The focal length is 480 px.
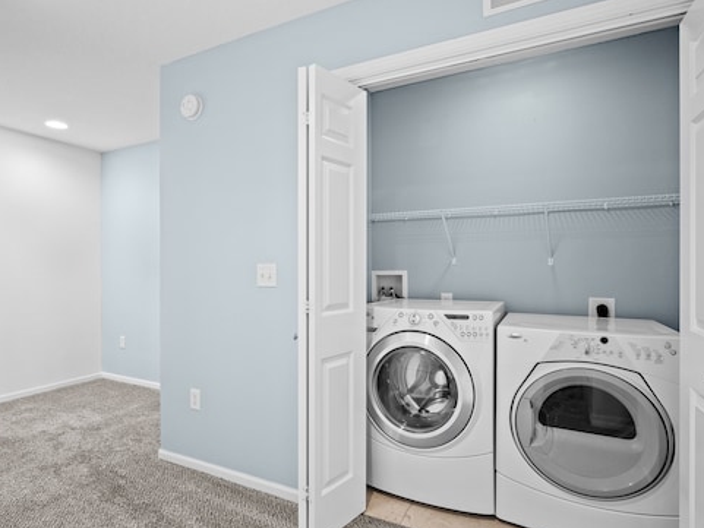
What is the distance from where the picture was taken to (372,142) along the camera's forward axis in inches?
130

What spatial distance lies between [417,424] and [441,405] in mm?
150

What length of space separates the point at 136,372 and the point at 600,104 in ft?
14.7

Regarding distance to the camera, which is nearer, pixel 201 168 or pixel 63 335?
pixel 201 168

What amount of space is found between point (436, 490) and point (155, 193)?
12.1 feet

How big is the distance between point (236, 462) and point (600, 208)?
2422 mm

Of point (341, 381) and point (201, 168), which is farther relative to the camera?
point (201, 168)

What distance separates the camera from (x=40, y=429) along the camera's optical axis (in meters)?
3.29

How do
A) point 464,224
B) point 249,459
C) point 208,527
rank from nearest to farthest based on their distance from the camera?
1. point 208,527
2. point 249,459
3. point 464,224

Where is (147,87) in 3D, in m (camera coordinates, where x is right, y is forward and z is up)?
(-1.43, 3.23, 1.23)

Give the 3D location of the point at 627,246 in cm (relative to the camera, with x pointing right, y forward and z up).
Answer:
(144, 266, 9)

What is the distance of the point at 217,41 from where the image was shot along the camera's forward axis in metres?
2.61

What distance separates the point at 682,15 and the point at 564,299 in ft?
4.93

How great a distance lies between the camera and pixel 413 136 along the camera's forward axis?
3.18 meters

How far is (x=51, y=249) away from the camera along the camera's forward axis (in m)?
4.41

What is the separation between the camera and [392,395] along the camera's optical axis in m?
2.45

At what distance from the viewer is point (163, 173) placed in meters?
2.86

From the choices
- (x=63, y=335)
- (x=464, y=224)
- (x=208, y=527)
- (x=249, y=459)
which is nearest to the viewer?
(x=208, y=527)

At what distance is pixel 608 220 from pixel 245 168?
1.98 m

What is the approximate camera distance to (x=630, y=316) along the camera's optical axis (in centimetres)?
265

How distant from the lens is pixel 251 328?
257 centimetres

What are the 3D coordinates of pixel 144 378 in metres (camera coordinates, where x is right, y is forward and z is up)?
(-2.08, 4.63, -1.14)

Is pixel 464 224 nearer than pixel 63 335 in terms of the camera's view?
Yes
